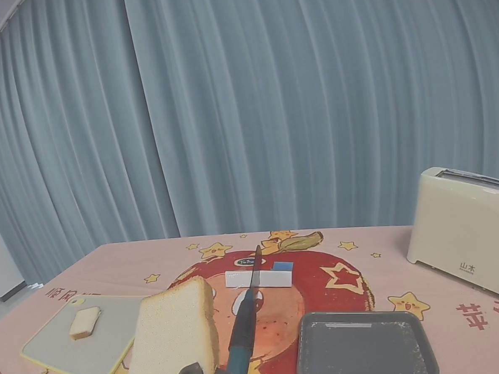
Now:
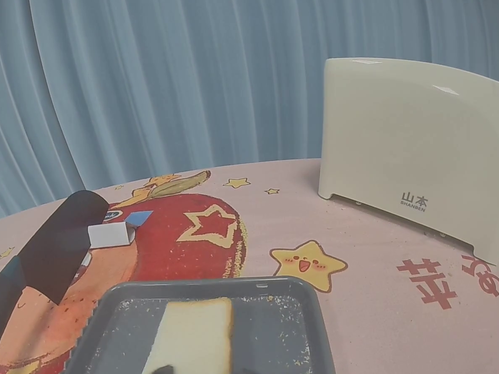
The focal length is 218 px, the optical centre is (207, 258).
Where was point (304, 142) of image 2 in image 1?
[377, 200]
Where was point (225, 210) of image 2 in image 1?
[349, 267]
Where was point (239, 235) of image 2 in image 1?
[365, 286]
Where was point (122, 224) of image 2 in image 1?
[288, 273]
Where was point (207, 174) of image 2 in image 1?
[320, 234]
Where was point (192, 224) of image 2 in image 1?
[330, 276]
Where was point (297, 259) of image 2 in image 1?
[403, 303]
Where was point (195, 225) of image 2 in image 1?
[333, 277]
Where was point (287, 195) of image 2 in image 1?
[387, 259]
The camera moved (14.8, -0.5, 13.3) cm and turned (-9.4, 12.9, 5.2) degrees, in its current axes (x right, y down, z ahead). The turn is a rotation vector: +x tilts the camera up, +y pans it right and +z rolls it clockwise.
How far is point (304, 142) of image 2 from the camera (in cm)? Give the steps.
Match in image 1: (377, 200)
Lens distortion: too large to triangulate
Depth by eye: about 76.7 cm
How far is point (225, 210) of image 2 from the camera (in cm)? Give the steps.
Match in image 1: (349, 267)
Lens distortion: too large to triangulate
Depth by eye: about 26.5 cm
